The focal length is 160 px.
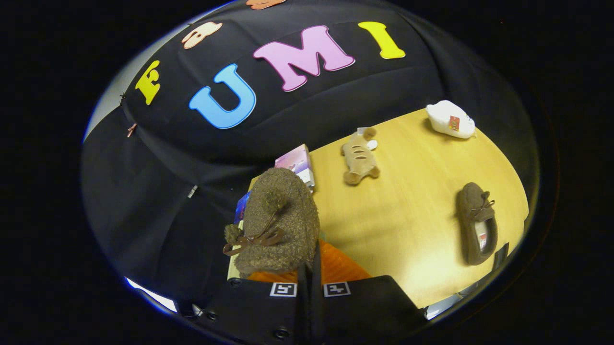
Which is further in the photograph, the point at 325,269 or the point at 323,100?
the point at 323,100

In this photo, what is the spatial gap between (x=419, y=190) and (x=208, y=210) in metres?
1.159

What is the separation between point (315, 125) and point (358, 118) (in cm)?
21.7

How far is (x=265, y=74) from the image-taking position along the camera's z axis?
49.9cm

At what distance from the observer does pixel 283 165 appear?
2.053 feet

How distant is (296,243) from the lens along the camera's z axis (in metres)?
0.113

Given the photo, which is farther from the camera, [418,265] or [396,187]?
[396,187]

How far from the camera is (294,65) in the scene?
0.481 m

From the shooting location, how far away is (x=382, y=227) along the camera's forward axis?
14.11 inches

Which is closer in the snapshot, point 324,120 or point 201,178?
point 324,120

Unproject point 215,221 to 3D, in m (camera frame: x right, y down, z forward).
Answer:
(-0.657, 0.338, 0.901)

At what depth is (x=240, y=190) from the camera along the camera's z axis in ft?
3.428

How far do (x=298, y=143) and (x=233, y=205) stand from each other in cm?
69.7

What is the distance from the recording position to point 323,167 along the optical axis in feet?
2.138

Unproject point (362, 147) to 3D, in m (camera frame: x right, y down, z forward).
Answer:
(0.174, -0.121, 0.507)

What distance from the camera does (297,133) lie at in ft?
2.468

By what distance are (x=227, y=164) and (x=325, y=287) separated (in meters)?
0.997

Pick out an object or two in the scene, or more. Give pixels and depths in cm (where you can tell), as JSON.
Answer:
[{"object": "fuzzy brown shoe", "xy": [278, 223]}, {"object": "plush toy", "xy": [359, 157], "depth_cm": 48.2}, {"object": "wooden table", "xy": [407, 211], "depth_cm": 34.6}]
